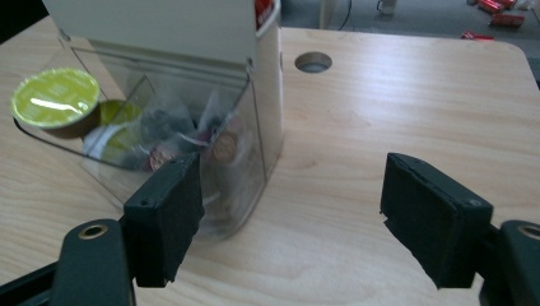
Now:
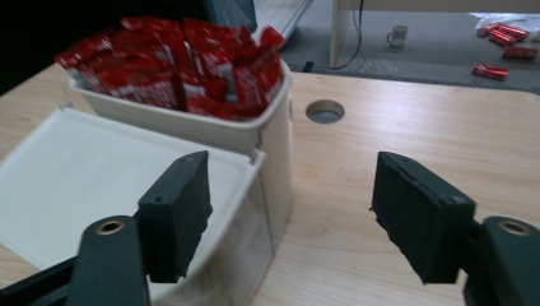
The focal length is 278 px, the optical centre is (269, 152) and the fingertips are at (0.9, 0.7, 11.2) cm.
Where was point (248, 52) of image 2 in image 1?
out of view
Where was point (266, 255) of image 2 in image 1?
[259, 184]
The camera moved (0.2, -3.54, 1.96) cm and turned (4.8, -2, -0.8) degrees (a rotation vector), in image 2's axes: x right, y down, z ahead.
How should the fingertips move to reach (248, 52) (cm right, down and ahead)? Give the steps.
Match in image 1: out of view, so can't triangulate
Estimated depth ≈ 15.4 cm
Right of the camera = (x − centre x) × depth / focal length = (248 − 269) × 15.4 / 278 = -1.2 cm
Down from the camera = (y − centre y) × depth / focal length = (52 − 152) × 15.4 / 278 = -5.5 cm
Offset = (right, down, depth) − fingertips = (-1.2, -5.5, 15.4) − (0.9, 0.7, 11.2) = (-2.1, -6.2, 4.2) cm
If I closed now, would that point be between the fingertips? no
